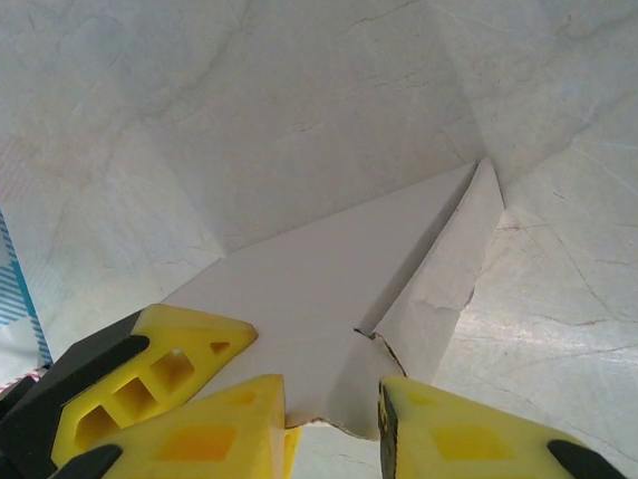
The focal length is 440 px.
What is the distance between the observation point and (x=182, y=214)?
1.137 feet

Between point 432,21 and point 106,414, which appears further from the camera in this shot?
point 432,21

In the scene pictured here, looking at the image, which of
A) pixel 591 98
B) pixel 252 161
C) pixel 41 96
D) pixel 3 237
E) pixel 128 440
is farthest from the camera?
pixel 3 237

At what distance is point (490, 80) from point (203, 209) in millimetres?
219

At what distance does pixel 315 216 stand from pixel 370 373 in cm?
17.0

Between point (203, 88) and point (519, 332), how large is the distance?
0.24 m

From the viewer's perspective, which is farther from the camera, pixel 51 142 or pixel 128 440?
pixel 51 142

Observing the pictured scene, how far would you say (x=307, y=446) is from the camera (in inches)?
13.74

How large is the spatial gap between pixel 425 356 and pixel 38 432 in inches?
4.16

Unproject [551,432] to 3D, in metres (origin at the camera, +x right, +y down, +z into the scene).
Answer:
(0.035, 0.029, 0.066)

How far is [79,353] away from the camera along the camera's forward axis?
0.431 feet

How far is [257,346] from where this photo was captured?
0.14m

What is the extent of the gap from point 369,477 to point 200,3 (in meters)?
0.34

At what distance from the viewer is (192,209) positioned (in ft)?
1.11

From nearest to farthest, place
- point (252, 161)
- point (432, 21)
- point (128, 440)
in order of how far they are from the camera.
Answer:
point (128, 440) < point (432, 21) < point (252, 161)

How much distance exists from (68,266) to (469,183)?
0.47 meters

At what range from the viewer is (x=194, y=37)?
0.28m

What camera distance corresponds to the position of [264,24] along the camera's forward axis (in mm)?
246

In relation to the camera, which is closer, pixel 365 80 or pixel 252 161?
pixel 365 80

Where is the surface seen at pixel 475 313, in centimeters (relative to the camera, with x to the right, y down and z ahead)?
(8.2, 3.8, 22.8)

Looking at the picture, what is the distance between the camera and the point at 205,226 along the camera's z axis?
0.33 meters

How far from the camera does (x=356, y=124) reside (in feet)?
0.77

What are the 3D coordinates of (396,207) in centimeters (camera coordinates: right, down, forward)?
(3.7, -1.5, 20.7)
